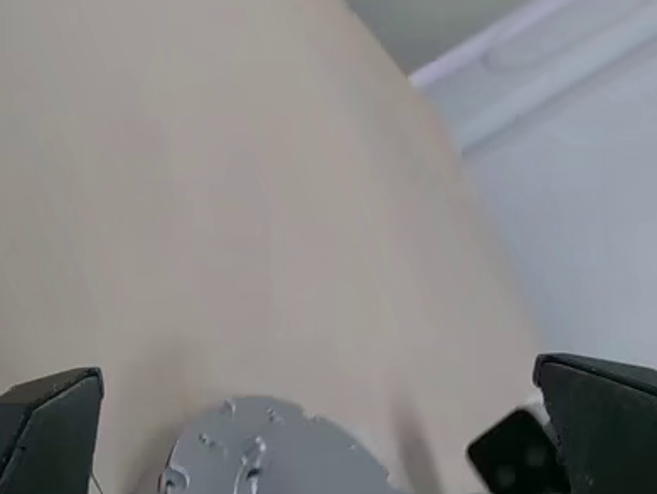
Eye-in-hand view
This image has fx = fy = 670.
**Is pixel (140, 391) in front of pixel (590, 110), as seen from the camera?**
yes

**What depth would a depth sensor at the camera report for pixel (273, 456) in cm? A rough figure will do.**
17 centimetres

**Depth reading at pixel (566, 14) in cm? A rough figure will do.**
96 centimetres

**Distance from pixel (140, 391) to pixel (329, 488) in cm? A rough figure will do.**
6 centimetres

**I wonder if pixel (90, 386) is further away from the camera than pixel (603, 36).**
no

